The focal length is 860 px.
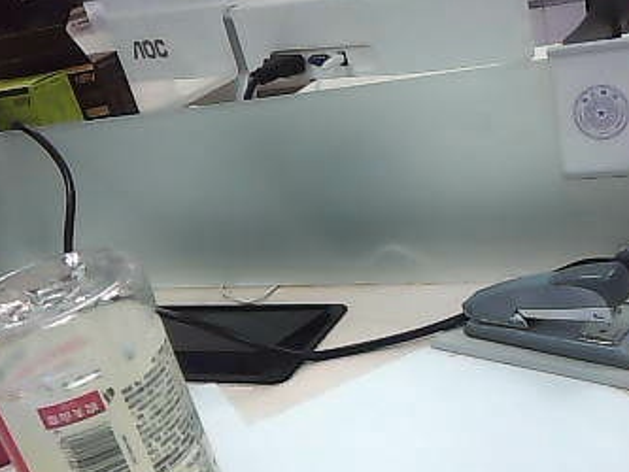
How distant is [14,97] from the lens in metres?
1.051

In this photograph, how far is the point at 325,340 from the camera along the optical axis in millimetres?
640

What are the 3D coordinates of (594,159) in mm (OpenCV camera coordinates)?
(187, -52, 567)

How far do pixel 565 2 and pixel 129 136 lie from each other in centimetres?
332.6

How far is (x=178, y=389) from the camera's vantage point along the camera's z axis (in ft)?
0.997

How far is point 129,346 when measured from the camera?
283 mm

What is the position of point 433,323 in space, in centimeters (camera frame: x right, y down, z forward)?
(8.7, 6.4, 61.9)

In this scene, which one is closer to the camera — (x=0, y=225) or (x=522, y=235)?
(x=522, y=235)

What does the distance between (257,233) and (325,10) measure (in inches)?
8.24

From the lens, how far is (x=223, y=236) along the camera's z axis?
765mm

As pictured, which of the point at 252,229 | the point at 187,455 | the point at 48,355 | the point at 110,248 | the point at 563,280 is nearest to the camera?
the point at 48,355

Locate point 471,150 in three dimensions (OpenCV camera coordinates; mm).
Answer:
(112, -62, 614)

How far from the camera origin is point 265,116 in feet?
2.245

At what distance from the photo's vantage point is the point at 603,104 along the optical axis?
1.797 ft

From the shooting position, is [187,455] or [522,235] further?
[522,235]

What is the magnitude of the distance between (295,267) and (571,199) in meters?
0.255

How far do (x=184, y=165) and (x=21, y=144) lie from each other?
0.563 feet

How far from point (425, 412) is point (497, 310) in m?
0.088

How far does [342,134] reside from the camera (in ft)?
2.170

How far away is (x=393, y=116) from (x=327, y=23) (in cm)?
19.2

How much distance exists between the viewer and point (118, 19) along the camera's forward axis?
3.310 ft

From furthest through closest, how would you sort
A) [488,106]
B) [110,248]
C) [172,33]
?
[172,33] > [110,248] > [488,106]

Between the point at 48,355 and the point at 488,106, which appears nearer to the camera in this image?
the point at 48,355
